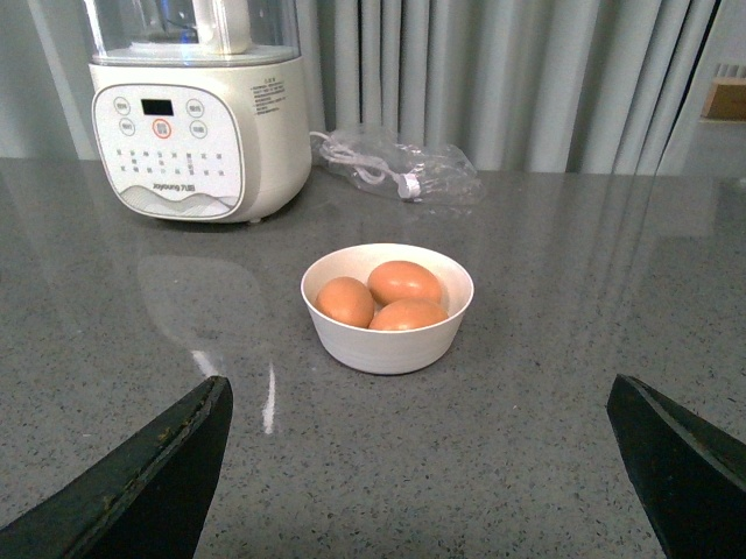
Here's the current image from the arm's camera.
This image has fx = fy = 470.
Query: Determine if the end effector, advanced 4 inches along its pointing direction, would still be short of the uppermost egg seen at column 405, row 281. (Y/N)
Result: Y
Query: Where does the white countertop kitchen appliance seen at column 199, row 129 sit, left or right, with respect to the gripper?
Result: left
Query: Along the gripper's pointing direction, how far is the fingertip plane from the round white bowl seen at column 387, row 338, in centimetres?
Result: 14.8
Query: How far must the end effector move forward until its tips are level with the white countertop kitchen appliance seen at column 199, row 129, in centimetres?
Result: 37.1
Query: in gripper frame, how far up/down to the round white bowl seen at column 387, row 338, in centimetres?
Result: down by 9.6
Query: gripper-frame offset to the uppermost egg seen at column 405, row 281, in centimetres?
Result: right by 1.4, down by 9.8 and forward by 22.1
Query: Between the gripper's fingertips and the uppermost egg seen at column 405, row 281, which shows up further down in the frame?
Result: the gripper's fingertips
